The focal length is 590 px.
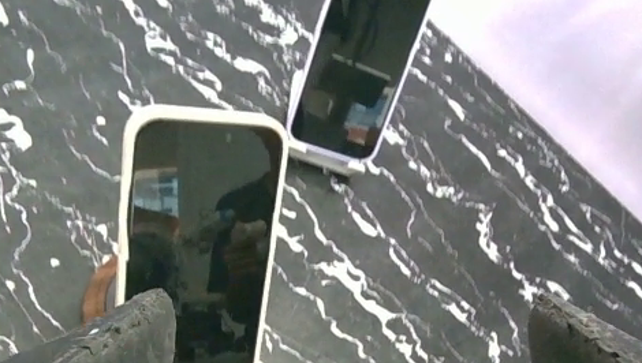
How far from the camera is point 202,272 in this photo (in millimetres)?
294

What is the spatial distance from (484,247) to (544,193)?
142 millimetres

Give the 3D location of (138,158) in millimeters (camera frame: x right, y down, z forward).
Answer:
(-79, -9, 264)

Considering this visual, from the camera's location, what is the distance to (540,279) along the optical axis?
0.518 m

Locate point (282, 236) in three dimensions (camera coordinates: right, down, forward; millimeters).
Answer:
(-28, 41, 433)

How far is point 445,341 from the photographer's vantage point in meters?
0.425

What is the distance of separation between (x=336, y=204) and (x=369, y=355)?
0.438ft

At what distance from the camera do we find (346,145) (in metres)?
0.479

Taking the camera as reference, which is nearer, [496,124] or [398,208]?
[398,208]

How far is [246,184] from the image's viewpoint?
289 mm

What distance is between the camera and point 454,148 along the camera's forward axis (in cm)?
60.2

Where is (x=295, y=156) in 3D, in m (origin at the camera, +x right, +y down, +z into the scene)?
(-0.020, -0.020, 0.489)

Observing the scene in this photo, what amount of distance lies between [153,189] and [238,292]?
0.235ft

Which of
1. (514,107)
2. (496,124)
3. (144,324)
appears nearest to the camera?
(144,324)

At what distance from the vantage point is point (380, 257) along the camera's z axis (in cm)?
45.7

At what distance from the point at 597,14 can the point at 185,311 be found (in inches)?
23.05

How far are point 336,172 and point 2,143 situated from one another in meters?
0.244

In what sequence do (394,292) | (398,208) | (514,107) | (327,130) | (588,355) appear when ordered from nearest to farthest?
(588,355), (394,292), (327,130), (398,208), (514,107)

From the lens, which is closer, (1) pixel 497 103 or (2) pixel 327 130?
(2) pixel 327 130

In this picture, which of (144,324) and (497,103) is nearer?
(144,324)

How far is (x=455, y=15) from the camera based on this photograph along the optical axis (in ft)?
2.546

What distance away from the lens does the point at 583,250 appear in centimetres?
57.5

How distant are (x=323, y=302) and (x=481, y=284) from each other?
0.153 meters
